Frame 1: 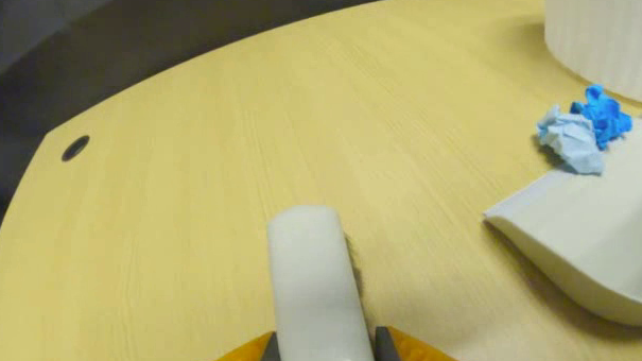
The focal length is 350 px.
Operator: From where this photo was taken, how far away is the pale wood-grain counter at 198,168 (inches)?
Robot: 11.5 in.
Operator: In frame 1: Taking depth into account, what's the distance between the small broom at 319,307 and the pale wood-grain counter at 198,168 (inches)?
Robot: 8.2 in.
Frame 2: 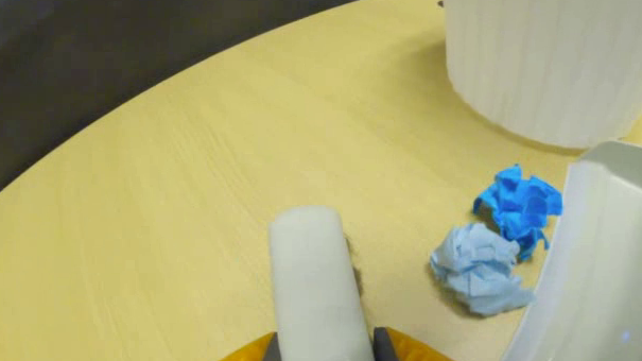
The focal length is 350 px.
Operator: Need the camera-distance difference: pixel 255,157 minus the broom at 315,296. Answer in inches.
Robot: 5.4 in.
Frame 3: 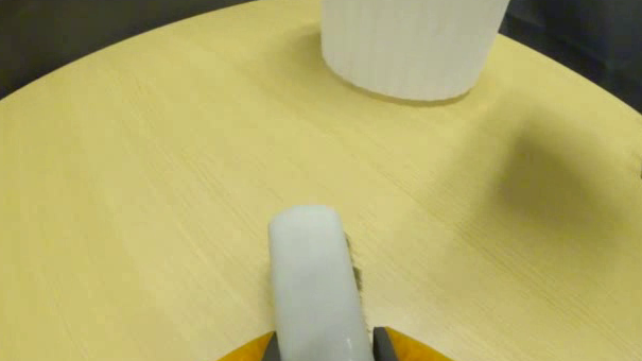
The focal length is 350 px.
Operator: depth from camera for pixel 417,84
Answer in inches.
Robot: 10.3 in.
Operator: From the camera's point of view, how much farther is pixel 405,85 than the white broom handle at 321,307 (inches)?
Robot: 5.6 in.
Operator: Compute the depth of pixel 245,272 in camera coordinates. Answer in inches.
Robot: 6.7 in.
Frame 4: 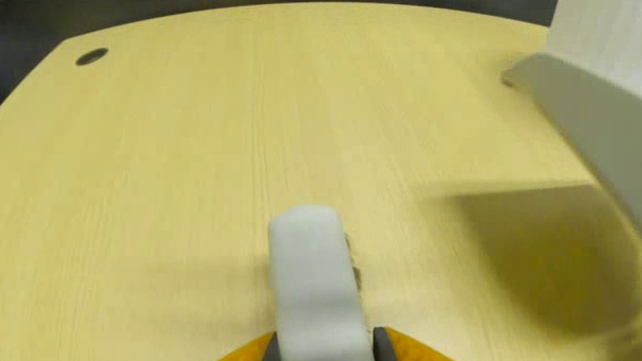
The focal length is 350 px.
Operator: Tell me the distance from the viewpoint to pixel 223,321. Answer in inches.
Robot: 6.9 in.
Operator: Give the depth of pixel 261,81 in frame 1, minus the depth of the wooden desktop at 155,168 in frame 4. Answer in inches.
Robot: 5.1 in.
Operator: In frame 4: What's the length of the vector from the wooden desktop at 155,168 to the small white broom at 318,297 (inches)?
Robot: 7.5 in.
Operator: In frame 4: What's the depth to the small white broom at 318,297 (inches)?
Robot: 5.2 in.
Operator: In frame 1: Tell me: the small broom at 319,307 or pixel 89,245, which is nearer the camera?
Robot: The small broom at 319,307.
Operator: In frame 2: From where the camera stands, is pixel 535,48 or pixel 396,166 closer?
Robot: Pixel 535,48.
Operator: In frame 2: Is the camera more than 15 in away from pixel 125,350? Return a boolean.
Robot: False
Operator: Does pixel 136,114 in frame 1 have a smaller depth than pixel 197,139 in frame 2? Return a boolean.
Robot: False
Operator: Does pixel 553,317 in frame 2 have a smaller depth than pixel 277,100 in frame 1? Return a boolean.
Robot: True
